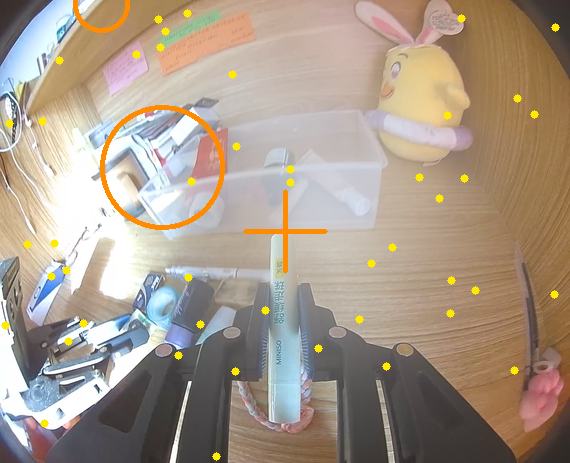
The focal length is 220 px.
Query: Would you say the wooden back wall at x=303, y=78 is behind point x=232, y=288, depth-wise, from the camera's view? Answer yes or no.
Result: yes
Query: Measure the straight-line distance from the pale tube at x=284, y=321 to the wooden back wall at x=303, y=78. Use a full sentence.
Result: The distance from the pale tube at x=284, y=321 to the wooden back wall at x=303, y=78 is 38.2 cm.
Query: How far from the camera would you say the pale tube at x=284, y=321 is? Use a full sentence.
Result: The camera is separated from the pale tube at x=284, y=321 by 10.3 cm.
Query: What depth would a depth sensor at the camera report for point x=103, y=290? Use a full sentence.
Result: Measured from the camera, point x=103, y=290 is 23.2 cm away.
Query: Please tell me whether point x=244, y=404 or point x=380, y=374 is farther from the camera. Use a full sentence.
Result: Of point x=244, y=404 and point x=380, y=374, the more remote from the camera is point x=244, y=404.
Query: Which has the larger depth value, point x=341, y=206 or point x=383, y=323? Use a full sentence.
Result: Comparing point x=383, y=323 and point x=341, y=206, the more distant object is point x=341, y=206.
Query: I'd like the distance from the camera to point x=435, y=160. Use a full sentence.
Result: The distance between the lens and point x=435, y=160 is 23.2 cm.
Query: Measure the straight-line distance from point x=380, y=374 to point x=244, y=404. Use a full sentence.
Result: Going straight from point x=380, y=374 to point x=244, y=404 covers 10.8 cm.
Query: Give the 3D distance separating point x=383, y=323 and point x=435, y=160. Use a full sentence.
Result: The Euclidean distance from point x=383, y=323 to point x=435, y=160 measures 23.4 cm.
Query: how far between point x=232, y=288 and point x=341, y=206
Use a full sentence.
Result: A straight line from point x=232, y=288 to point x=341, y=206 would be 11.8 cm long.
